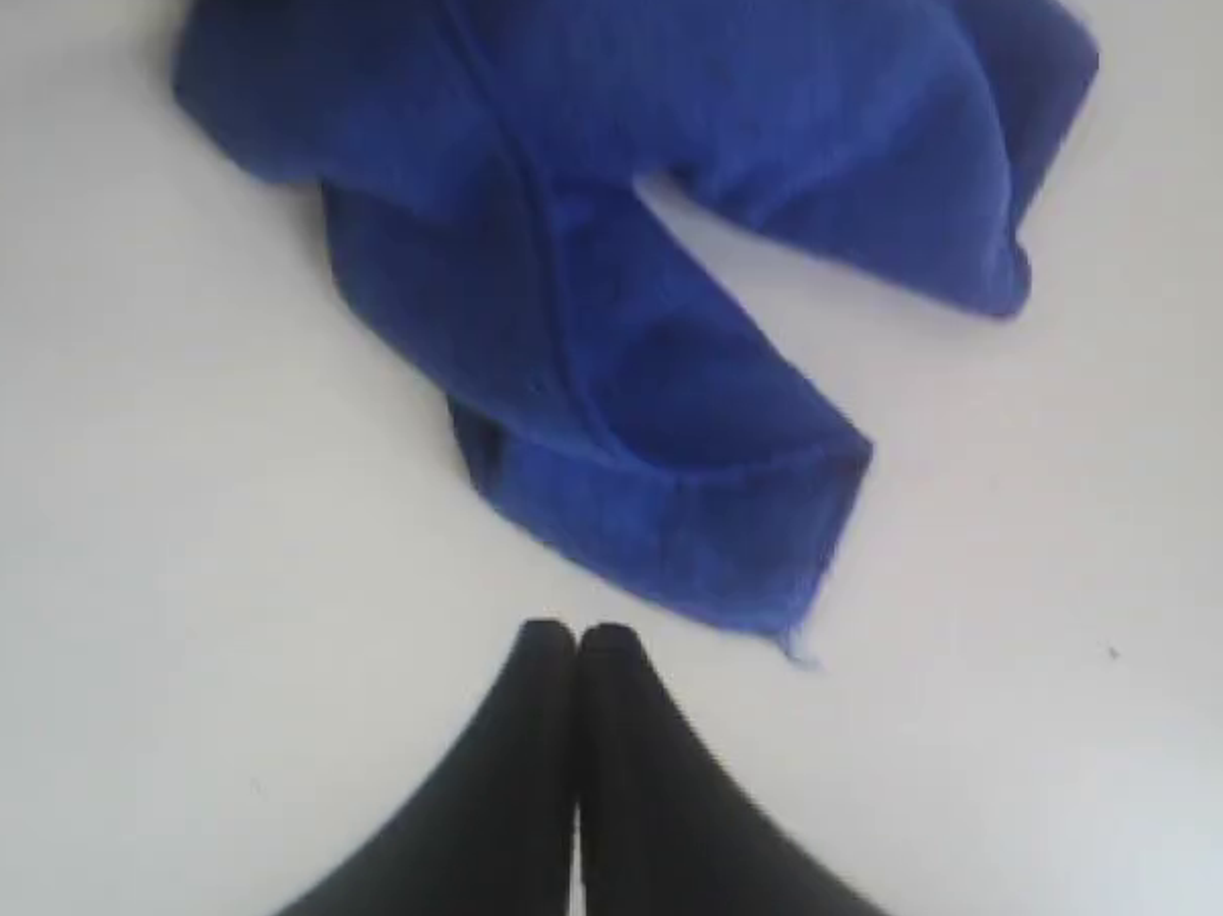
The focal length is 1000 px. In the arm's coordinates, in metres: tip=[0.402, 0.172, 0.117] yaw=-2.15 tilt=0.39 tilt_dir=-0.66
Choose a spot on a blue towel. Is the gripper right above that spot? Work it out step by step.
Blue towel: at (876, 129)
Where the gripper would land: (544, 587)
Gap right in the picture ≈ 0.065 m
Gap up in the picture ≈ 0.098 m
Picture right, in the arm's axes = (cos(yaw), sin(yaw)) = (cos(-2.15), sin(-2.15)) = (-0.547, -0.837)
Picture up, in the arm's axes = (-sin(yaw), cos(yaw)) = (0.837, -0.547)
Move = gap right × picture right + gap up × picture up = 0.065 × (-0.547, -0.837) + 0.098 × (0.837, -0.547) = (0.046, -0.108) m
Goal = tip + move = (0.402, 0.172) + (0.046, -0.108) = (0.448, 0.064) m
Distance to move = √(0.046² + (-0.108)²) = 0.117 m
Lined up (within 0.02 m)? 0.117 ≥ 0.02, so no
